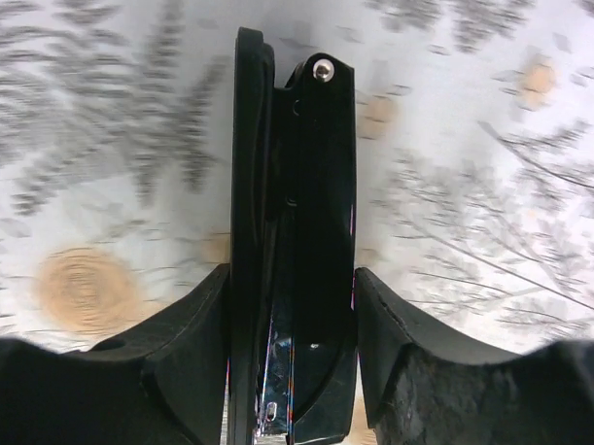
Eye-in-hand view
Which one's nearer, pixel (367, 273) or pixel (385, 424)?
pixel (385, 424)
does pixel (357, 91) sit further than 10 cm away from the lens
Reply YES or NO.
YES
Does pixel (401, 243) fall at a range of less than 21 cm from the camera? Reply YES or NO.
YES
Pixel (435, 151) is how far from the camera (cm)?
approximately 14.7 cm
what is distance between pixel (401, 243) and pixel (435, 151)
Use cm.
approximately 3.9 cm
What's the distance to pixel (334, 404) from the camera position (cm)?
approximately 13.3 cm
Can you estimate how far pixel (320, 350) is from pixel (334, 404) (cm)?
approximately 2.3 cm
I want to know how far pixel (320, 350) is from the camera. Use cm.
approximately 12.8 cm
